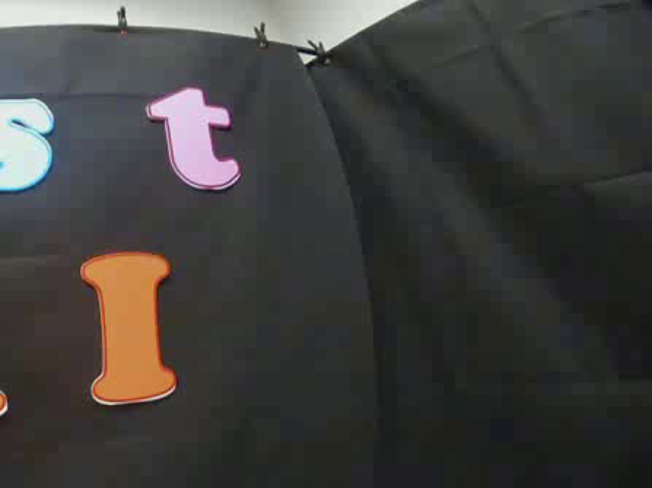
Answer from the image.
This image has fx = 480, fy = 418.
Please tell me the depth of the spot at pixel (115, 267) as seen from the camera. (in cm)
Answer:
The spot at pixel (115, 267) sits about 77.9 cm away.
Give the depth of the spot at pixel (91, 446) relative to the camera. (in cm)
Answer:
Roughly 65.4 cm.
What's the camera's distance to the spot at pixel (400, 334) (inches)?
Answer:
Its depth is about 38.6 in.
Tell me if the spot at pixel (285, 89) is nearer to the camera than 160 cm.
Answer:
yes
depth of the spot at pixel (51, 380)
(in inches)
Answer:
It's roughly 25.7 in from the lens.
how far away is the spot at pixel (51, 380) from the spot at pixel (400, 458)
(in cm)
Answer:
approx 70.9 cm
